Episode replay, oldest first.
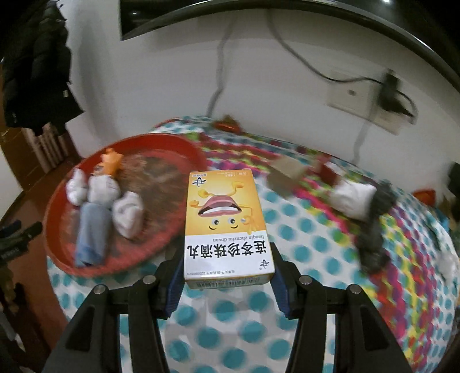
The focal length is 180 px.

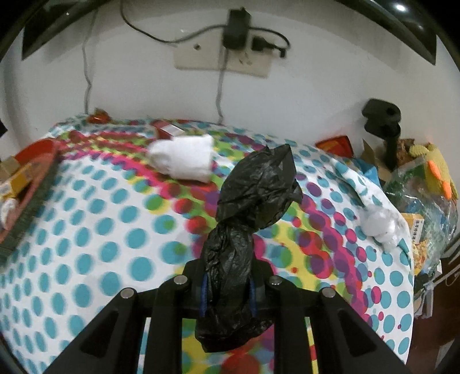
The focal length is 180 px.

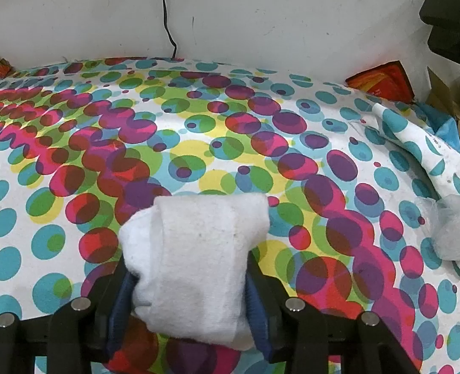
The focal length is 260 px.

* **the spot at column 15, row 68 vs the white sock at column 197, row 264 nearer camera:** white sock at column 197, row 264
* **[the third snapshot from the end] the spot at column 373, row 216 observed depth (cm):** 18.0
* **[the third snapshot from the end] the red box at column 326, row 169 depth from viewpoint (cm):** 27.6
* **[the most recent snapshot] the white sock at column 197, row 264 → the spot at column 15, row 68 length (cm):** 45.3
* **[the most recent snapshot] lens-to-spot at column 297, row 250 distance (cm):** 14.0
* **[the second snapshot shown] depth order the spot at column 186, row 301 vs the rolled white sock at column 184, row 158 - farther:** rolled white sock at column 184, row 158
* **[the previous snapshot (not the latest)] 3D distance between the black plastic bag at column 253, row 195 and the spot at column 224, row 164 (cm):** 17.6
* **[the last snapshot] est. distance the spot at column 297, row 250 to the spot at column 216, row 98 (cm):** 15.5
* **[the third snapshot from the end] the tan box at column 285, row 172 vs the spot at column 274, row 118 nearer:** tan box at column 285, row 172
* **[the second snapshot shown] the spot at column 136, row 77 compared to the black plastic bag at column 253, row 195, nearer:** black plastic bag at column 253, row 195
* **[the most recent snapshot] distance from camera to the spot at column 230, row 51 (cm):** 27.0
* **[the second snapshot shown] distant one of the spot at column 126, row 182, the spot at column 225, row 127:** spot at column 225, row 127
